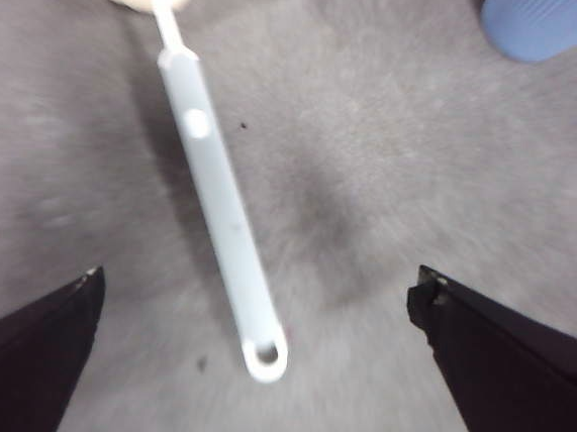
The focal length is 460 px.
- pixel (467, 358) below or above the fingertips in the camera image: Below
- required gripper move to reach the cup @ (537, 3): Right 14.6cm / up 7.9cm / forward 14.8cm
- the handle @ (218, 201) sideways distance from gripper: Left 2.0cm
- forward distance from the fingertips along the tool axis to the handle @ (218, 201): 8.3cm
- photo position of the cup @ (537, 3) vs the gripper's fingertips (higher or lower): Higher
